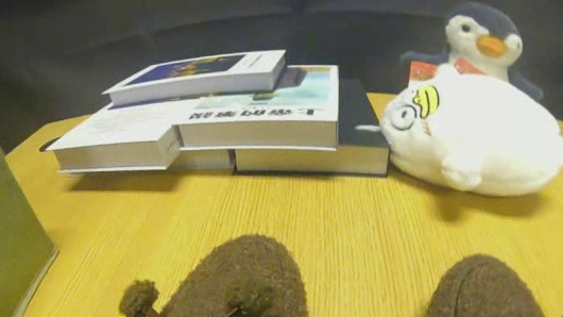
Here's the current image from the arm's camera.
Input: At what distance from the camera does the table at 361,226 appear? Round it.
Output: 29 cm
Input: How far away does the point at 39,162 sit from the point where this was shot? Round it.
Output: 51 cm
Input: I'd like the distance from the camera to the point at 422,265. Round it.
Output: 24 cm
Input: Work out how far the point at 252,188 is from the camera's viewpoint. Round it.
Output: 35 cm
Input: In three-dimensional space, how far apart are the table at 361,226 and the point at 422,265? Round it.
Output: 7 cm
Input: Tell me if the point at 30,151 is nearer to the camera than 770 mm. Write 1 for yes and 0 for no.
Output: 1
